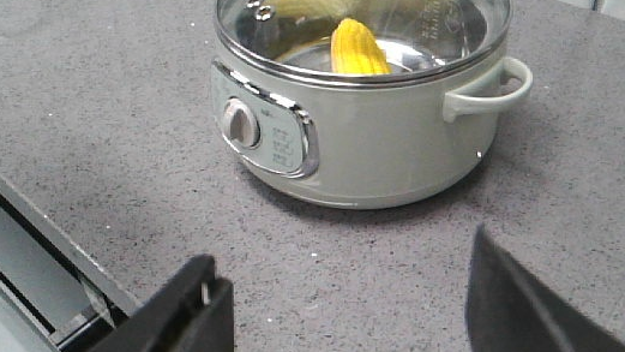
Considering only the image's vertical axis, the way the corn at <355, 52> lies from the pot at <340, 139> is up.
From the jaws, the corn is off to the right as seen in the photo.
